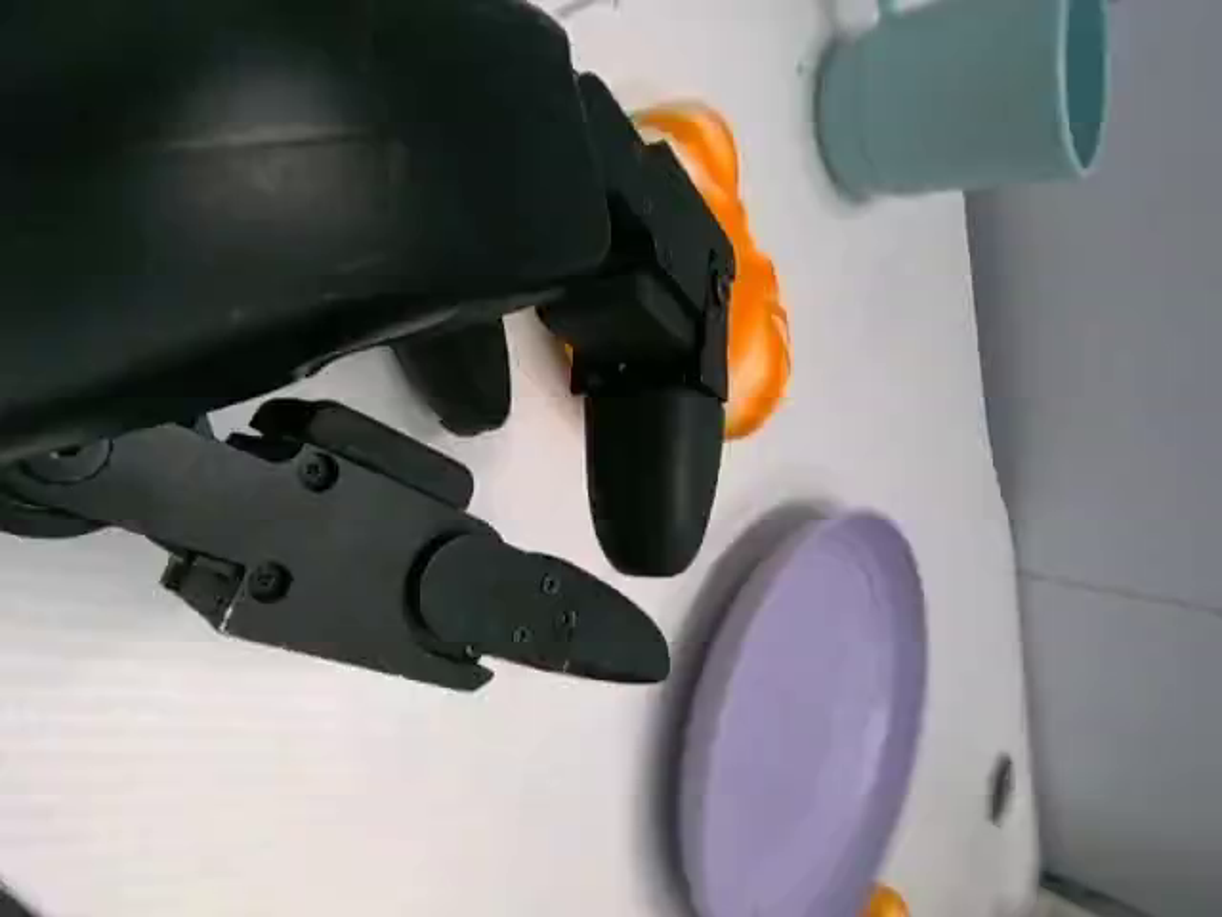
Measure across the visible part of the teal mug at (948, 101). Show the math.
Actual size ≈ 11.2 cm
Edge pixels: (812, 101), (1106, 101)
Apparent size = 1106 − 812 = 294 px
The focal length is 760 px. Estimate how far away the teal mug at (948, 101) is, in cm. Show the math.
Depth = focal length × actual size / apparent size = 760 × 11.2 / 294 = 29.0 cm
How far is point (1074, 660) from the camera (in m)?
0.56
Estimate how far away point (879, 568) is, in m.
0.36
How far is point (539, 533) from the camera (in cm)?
22.1
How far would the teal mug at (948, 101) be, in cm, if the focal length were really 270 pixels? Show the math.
Depth = focal length × actual size / apparent size = 270 × 11.2 / 294 = 10.3 cm
